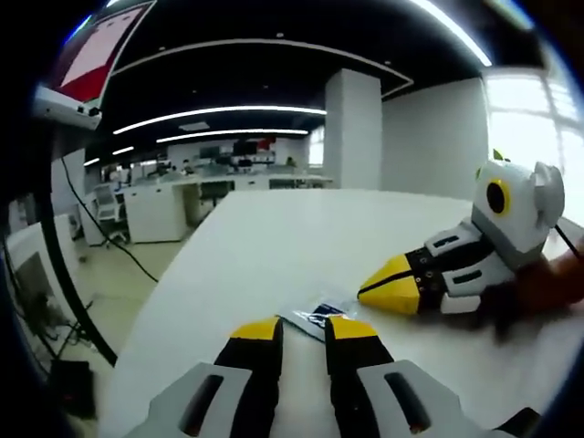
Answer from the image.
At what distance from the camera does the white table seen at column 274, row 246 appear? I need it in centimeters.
That's 25.9 cm.

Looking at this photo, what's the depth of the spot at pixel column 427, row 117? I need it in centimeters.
About 226.7 cm from the camera.

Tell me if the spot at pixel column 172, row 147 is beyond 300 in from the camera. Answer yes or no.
No

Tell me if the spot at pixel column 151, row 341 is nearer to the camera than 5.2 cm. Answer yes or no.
No

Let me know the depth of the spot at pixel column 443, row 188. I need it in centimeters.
Estimated at 229.5 cm.

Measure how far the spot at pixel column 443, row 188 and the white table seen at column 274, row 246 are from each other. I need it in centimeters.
Just about 304.7 cm.

